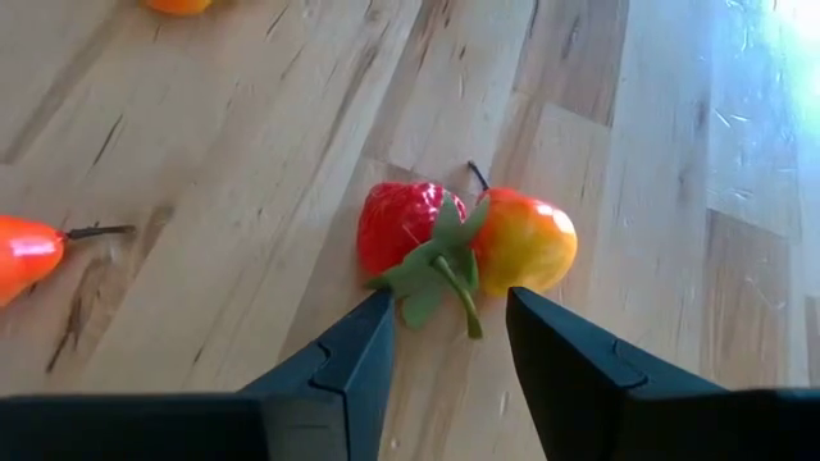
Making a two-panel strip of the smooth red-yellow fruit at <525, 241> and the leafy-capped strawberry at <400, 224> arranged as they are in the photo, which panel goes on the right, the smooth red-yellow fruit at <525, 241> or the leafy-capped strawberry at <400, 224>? The smooth red-yellow fruit
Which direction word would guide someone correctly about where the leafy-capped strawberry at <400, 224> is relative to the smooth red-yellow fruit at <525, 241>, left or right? Left
